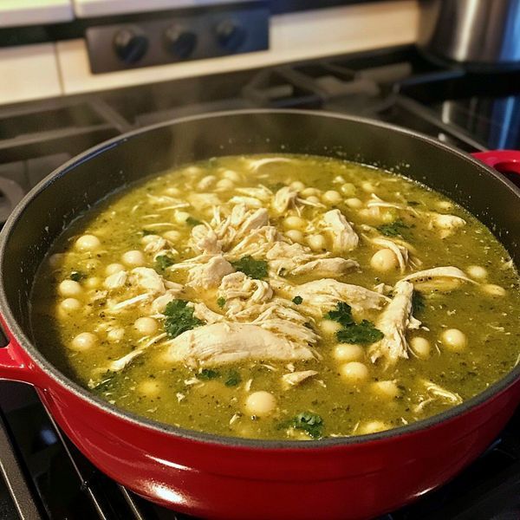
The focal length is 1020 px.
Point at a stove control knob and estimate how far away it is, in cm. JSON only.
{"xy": [130, 45], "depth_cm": 121.6}
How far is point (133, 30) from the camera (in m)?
1.211
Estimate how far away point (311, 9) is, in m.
1.320
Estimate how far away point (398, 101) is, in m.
1.216
